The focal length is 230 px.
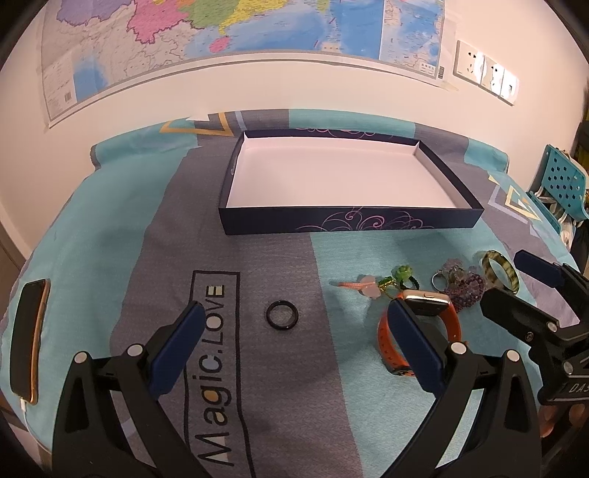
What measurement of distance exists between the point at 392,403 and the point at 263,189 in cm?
23.7

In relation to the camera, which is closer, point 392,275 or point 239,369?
point 239,369

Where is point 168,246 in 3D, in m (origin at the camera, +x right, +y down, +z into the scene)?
(-0.120, 0.008, 0.189)

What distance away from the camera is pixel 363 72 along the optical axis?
1.028ft

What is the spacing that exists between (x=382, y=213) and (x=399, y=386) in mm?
146

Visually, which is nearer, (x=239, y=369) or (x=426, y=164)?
(x=239, y=369)

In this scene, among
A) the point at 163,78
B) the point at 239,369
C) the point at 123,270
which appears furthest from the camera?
the point at 163,78

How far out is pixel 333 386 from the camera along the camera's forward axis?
11.8 centimetres

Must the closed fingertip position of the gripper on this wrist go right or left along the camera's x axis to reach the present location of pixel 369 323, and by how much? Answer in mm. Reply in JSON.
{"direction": "right", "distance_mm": 54}

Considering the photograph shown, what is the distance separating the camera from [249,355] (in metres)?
0.131

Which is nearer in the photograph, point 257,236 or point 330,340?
point 330,340

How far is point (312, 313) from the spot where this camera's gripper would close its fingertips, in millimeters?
34

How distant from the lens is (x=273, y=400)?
0.111m

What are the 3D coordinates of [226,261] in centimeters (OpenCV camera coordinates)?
(-5.8, 2.0, 18.3)

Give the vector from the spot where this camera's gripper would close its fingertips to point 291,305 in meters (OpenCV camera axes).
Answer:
(-0.003, 0.015, 0.028)

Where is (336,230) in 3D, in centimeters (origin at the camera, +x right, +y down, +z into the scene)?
(3.8, -0.7, 21.0)

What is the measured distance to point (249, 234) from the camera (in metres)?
0.204

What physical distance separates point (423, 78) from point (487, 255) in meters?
0.363

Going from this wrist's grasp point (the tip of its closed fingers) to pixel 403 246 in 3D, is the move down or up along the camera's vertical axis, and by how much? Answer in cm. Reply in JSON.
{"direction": "up", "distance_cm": 2.6}

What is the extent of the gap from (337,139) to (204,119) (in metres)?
0.233

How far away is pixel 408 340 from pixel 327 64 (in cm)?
40.8

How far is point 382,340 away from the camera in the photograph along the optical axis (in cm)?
13.3

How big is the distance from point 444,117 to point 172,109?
1.835 feet

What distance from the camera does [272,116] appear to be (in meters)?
0.350

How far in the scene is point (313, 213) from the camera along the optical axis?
0.191m

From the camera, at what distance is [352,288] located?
0.552 ft

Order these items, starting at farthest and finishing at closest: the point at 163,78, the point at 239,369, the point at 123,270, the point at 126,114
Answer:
the point at 126,114
the point at 163,78
the point at 123,270
the point at 239,369
